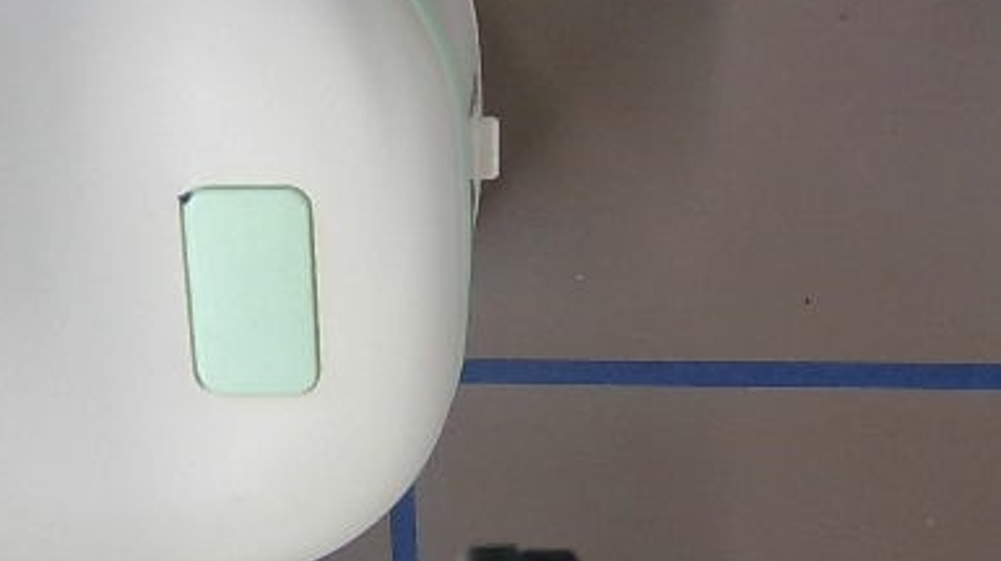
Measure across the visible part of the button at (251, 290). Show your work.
True size ≈ 2.5 cm
Edges: (188, 294), (313, 287)
Size in pixels = √((313 − 188)² + (294 − 287)²) = 125 px
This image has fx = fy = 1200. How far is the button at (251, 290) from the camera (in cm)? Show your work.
Depth = focal length × true size ÷ size in pixels = 1200 × 2.5 ÷ 125 = 24.0 cm
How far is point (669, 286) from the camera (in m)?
0.431
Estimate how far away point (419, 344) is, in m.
0.253
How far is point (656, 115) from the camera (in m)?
0.412
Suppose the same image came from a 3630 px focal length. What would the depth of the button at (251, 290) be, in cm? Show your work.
Depth = focal length × true size ÷ size in pixels = 3630 × 2.5 ÷ 125 = 72.6 cm
